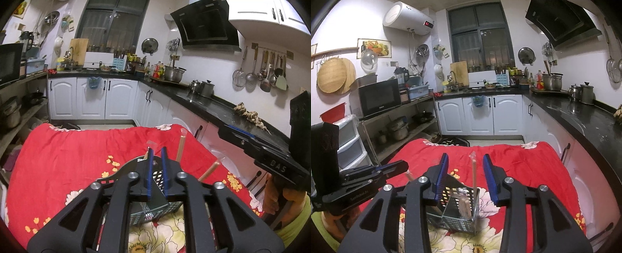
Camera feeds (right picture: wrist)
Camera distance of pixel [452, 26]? 1807mm.
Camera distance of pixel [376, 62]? 973mm.
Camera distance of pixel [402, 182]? 393mm.
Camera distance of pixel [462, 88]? 2086mm.
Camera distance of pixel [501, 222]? 222mm.
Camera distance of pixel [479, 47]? 1891mm.
